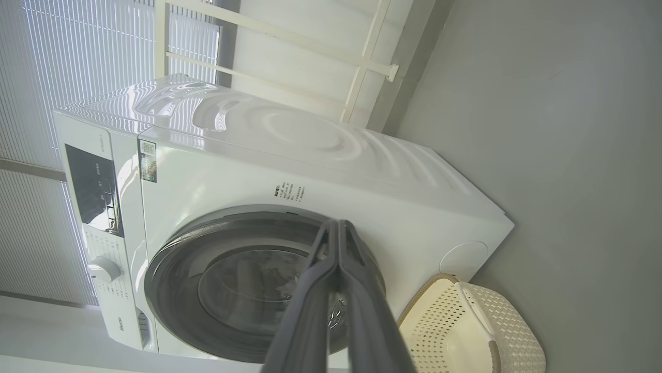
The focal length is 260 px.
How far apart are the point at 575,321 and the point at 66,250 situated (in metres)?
2.47

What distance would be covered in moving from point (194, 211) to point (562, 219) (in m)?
0.62

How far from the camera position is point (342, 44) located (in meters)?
1.04

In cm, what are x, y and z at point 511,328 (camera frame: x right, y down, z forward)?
(29.5, 22.9, 39.8)

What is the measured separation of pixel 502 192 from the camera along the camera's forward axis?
21.88 inches

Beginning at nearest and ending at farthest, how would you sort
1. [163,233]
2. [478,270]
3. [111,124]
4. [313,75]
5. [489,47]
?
1. [111,124]
2. [163,233]
3. [478,270]
4. [489,47]
5. [313,75]

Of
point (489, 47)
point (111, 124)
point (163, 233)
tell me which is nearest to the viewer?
point (111, 124)

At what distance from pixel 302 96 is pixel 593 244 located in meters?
1.05

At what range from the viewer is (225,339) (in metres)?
0.57

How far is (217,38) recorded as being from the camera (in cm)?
103.2

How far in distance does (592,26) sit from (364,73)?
0.74 metres

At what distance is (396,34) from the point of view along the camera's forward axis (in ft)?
3.53

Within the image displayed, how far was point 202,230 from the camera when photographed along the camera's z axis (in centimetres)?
39.1

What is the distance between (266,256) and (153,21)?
3.874 ft

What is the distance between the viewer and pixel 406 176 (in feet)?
1.71

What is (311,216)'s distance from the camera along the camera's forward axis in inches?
16.55

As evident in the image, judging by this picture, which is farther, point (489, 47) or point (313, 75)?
point (313, 75)

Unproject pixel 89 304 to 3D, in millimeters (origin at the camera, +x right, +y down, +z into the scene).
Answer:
(-1849, 902, 1856)

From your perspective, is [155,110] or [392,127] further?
[392,127]

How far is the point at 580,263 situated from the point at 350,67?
99.2cm

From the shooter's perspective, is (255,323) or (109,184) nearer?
(109,184)

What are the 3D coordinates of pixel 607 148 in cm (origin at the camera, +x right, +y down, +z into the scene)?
(43.8, -6.1, 37.4)

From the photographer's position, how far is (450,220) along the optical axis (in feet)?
1.51
